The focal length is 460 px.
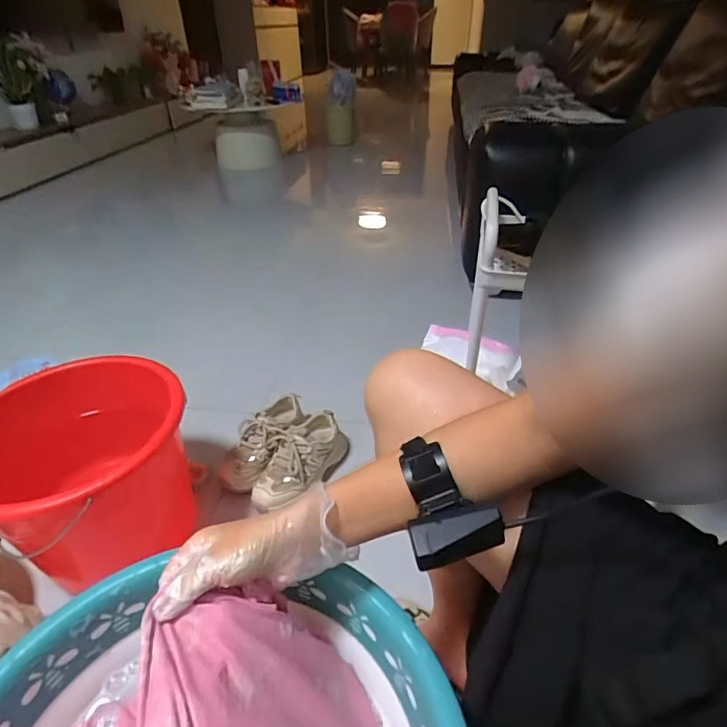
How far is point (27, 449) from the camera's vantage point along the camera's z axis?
78.9cm

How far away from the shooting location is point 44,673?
0.371 meters

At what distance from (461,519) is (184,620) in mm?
212

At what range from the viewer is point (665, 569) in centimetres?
37.4

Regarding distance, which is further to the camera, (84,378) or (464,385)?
(84,378)

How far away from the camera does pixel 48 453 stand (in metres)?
0.812

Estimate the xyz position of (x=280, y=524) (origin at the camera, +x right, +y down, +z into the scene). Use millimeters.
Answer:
(-63, 122, 351)

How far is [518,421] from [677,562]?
18.0 centimetres

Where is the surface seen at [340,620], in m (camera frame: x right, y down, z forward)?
(-0.022, 0.237, 0.425)

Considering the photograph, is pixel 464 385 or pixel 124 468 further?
pixel 124 468

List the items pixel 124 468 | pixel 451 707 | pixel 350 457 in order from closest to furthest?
1. pixel 451 707
2. pixel 124 468
3. pixel 350 457

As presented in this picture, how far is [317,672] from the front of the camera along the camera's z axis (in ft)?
1.203

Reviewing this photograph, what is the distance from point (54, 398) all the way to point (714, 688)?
3.011 ft

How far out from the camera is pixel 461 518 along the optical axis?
1.112ft

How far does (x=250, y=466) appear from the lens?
931 millimetres

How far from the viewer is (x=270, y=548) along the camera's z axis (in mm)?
343

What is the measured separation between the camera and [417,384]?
0.443 m

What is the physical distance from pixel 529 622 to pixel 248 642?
22.9 centimetres

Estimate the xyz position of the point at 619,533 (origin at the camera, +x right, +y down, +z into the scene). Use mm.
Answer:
(219, 146, 395)

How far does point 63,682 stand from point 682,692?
1.535 feet

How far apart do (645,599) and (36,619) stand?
31.83 inches

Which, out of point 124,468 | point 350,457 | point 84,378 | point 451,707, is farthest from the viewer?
point 350,457
